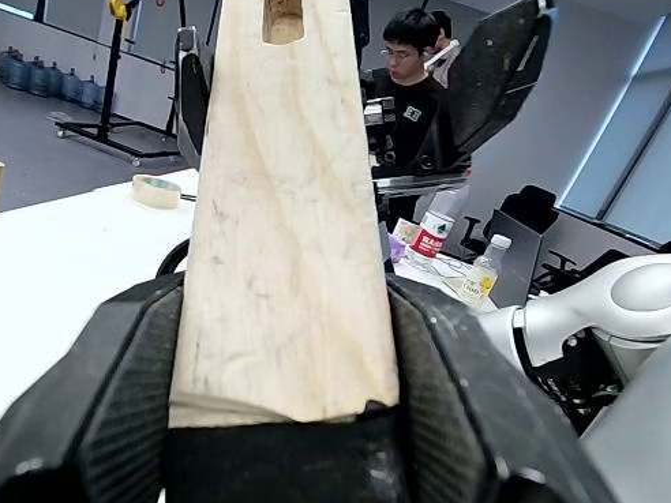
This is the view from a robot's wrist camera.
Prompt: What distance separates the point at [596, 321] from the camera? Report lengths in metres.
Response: 0.307

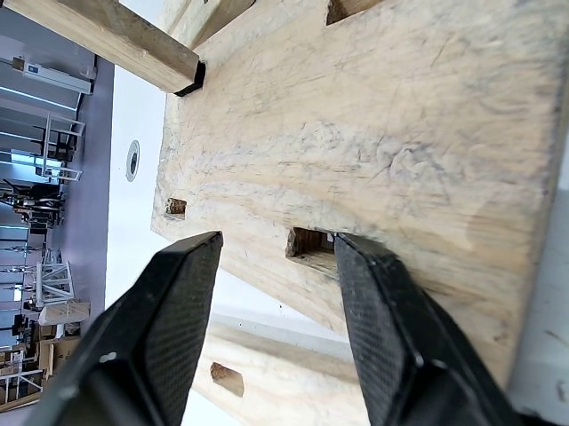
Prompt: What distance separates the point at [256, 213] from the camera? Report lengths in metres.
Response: 0.128

